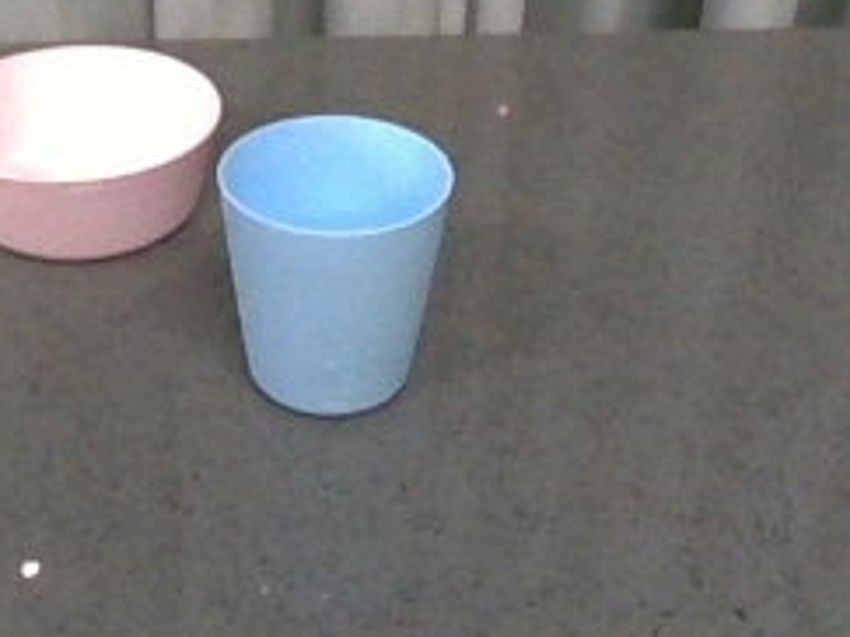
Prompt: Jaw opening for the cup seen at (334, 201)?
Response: I'd say 0.064 m.

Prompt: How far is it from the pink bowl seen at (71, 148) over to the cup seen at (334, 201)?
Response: About 0.174 m.

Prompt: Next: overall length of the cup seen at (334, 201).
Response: It's 0.104 m long.

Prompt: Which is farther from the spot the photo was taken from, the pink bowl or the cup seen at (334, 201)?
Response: It would be the pink bowl.

